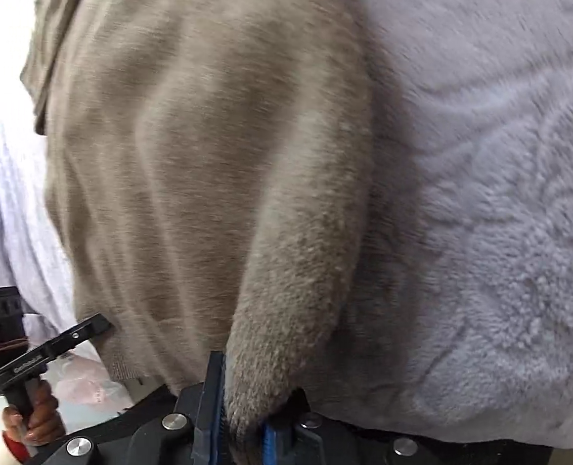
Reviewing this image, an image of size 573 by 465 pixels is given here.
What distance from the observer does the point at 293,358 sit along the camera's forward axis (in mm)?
73

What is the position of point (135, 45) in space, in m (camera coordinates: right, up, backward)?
(-0.061, 0.086, -0.108)

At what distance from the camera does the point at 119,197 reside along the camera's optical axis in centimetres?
15.7

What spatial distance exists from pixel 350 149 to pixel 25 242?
3.280 feet

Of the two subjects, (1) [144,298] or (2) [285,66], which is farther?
(1) [144,298]

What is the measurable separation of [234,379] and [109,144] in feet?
0.487

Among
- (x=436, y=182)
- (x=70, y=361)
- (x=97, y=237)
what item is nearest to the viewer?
(x=436, y=182)

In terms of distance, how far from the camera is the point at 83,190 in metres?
0.194

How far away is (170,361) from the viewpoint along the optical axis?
0.611 ft

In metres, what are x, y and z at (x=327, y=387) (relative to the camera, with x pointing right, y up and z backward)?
(0.016, -0.055, -0.101)

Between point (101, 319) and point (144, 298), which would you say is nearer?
point (144, 298)

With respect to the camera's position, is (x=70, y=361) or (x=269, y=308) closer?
(x=269, y=308)

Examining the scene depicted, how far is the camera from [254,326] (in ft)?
0.251

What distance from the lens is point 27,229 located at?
0.674 metres

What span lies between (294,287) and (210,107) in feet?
0.201

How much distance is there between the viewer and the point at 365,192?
2.87 inches

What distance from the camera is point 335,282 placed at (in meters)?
0.076

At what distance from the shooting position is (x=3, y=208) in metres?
0.711

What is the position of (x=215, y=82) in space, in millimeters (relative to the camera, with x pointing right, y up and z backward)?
(-20, 47, -87)

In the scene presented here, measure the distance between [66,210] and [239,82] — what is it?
224 mm

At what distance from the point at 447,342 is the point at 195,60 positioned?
0.386ft

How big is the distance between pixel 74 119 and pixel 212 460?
22.0 cm

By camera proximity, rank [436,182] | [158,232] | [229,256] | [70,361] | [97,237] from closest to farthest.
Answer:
[436,182]
[229,256]
[158,232]
[97,237]
[70,361]
